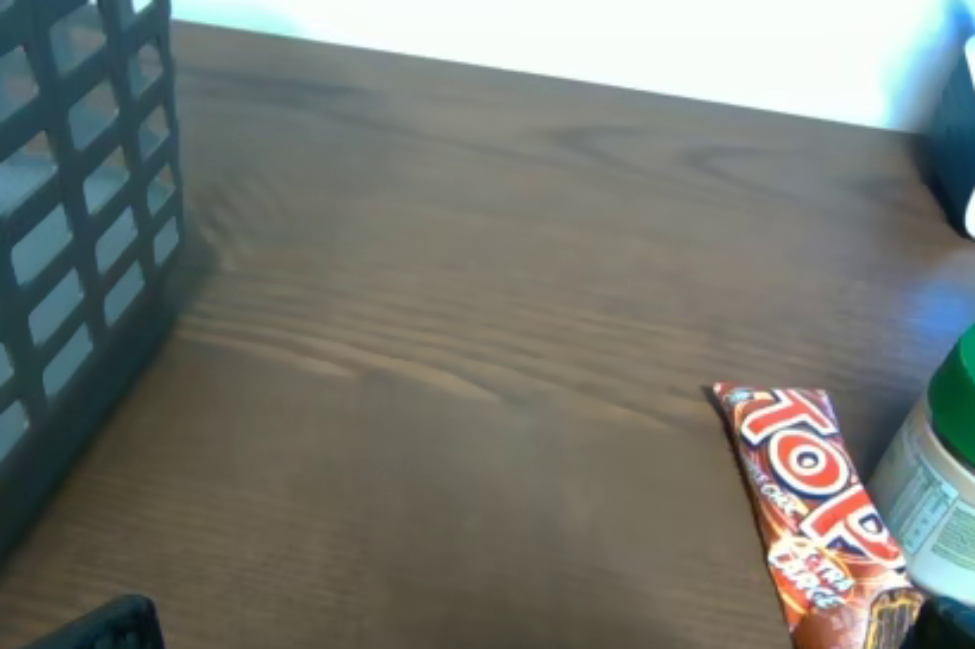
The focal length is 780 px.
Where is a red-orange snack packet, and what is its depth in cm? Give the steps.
Position in the image: (850, 600)
Endpoints: (784, 600), (901, 561)
Size in the image = √((901 − 784)² + (600 − 561)²) = 123 px
True size ≈ 4.0 cm
Distance from the camera = focal length × true size ÷ size in the image = 780 × 4.0 ÷ 123 = 25.4 cm
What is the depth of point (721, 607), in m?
0.262
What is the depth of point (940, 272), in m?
0.437
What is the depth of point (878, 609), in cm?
23.9
